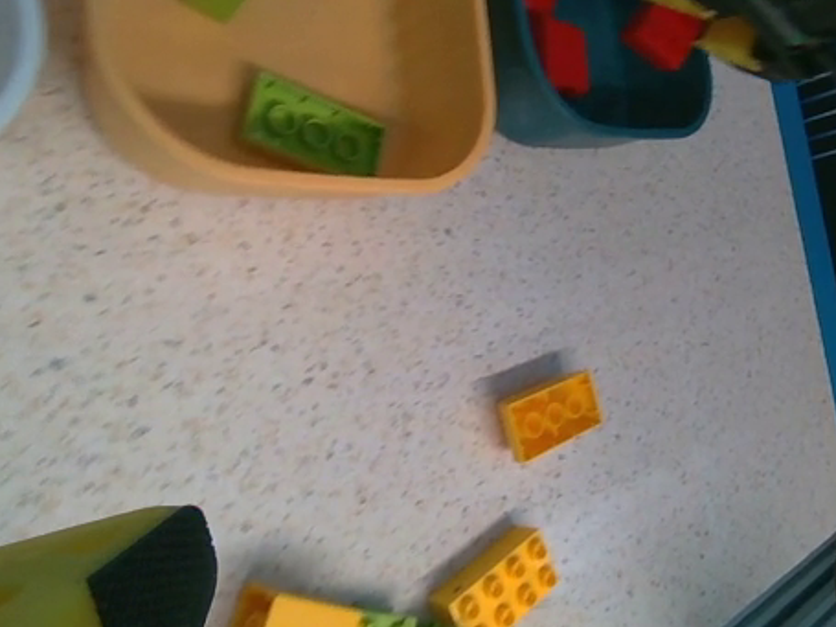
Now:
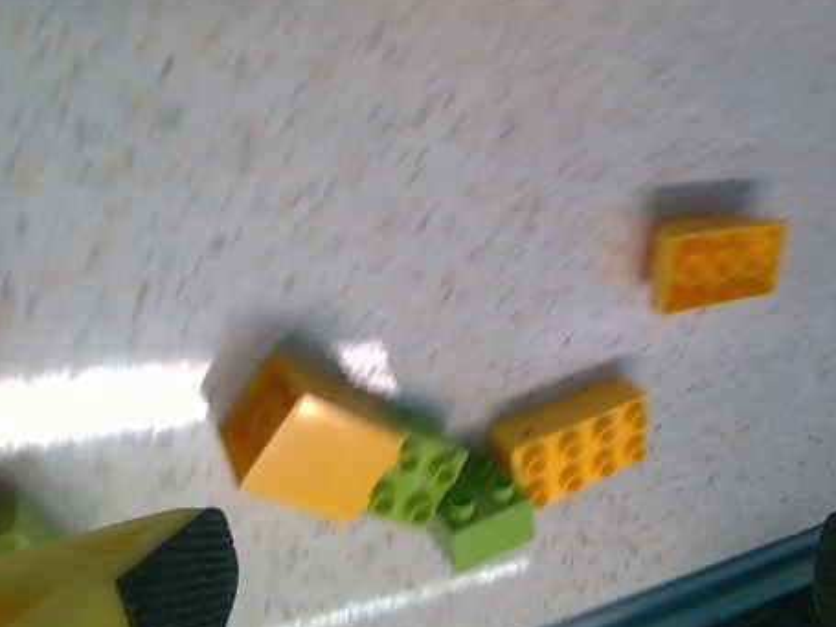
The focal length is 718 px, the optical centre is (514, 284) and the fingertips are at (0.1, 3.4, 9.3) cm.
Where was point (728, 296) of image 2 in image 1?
[568, 436]
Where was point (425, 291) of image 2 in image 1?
[345, 504]
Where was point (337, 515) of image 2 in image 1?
out of view
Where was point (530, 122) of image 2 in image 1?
[383, 362]
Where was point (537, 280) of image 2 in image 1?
[425, 471]
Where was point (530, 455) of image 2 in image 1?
[463, 604]
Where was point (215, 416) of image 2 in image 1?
out of view
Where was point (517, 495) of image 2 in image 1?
out of view
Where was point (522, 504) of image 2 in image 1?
out of view
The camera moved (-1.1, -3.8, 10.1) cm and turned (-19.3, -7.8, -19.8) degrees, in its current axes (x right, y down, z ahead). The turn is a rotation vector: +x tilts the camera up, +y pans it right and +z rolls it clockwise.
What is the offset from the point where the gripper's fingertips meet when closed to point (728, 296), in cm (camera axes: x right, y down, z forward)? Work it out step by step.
Same point in image 1: (568, 436)
Lens distortion: small
With the camera's turn undone = (568, 436) rotated by (19.3, 7.8, 19.8) degrees = (652, 223)
Disparity in x = 652 - 728 = -76 px
Pixels from centre = 652 - 514 = 138 px
Depth = (focal length * move right - pixels from centre * move ahead) / disparity = (718 * (-1.1) - 138 * 10.1) / (-76) = (-789.8 - 1393.8) / (-76) = -2183.6 / (-76) = 28.7 cm
Right of the camera = (x - centre x) * depth / focal length = (728 - 514) * 28.7 / 718 = 8.6 cm
Down from the camera = (y - centre y) * depth / focal length = (296 - 284) * 28.7 / 718 = 0.5 cm
From the fingertips = (right, down, depth) - fingertips = (8.6, 0.5, 28.7) - (0.1, 3.4, 9.3) = (8.5, -2.9, 19.4) cm
Is that point where the fingertips would close? no
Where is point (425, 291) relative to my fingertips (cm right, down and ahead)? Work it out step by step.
Same point in image 1: (345, 504)
Lens distortion: small
With the camera's turn undone = (345, 504) rotated by (19.3, 7.8, 19.8) degrees = (428, 208)
Disparity in y = 208 - 291 = -83 px
Pixels from centre = 208 - 284 = -76 px
Depth = (focal length * move down - pixels from centre * move ahead) / disparity = (718 * (-3.8) - (-76) * 10.1) / (-83) = (-2728.4 - (-767.6)) / (-83) = -1960.8 / (-83) = 23.6 cm
Right of the camera = (x - centre x) * depth / focal length = (425 - 514) * 23.6 / 718 = -2.9 cm
Down from the camera = (y - centre y) * depth / focal length = (291 - 284) * 23.6 / 718 = 0.2 cm
From the fingertips = (right, down, depth) - fingertips = (-2.9, 0.2, 23.6) - (0.1, 3.4, 9.3) = (-3.0, -3.2, 14.3) cm
Is that point where the fingertips would close? no
